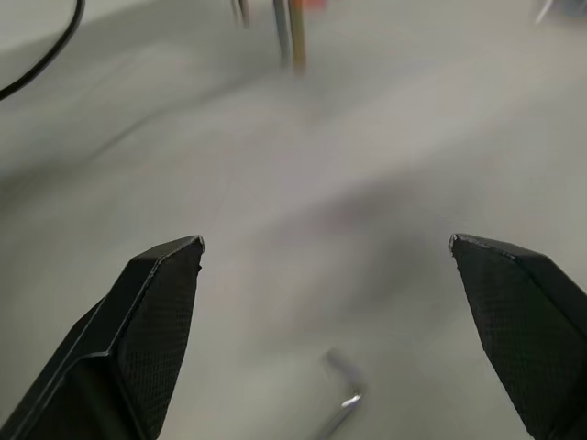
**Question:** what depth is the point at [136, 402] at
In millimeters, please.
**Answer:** 61 millimetres

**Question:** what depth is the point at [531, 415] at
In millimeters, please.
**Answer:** 70 millimetres

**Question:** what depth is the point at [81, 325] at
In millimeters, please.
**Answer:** 62 millimetres

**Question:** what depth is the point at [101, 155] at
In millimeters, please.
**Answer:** 259 millimetres

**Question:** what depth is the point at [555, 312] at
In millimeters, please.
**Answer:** 63 millimetres

